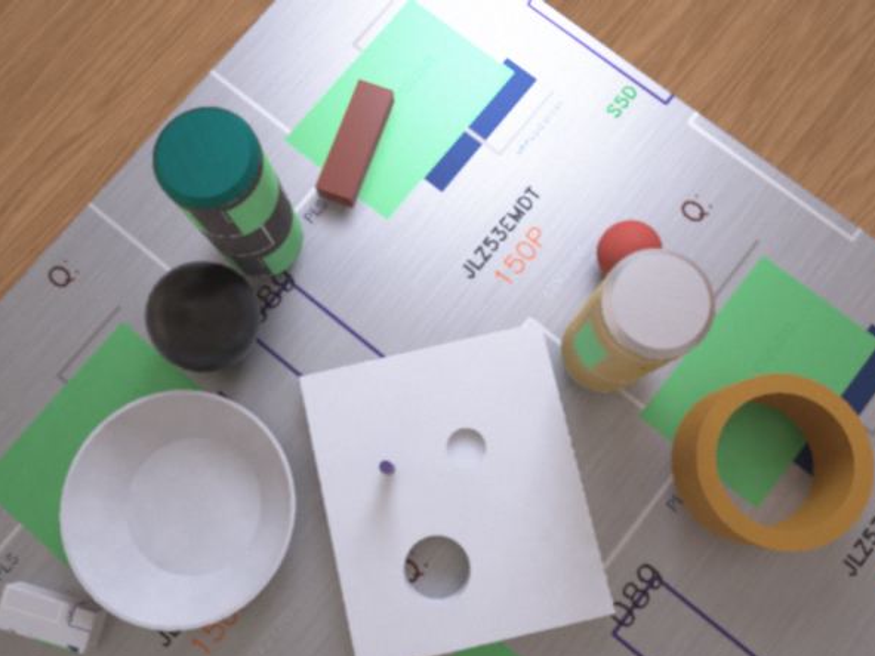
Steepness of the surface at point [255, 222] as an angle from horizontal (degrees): 90
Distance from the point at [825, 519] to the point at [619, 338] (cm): 18
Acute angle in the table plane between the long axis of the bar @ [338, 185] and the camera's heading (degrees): 20
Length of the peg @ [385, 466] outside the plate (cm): 4
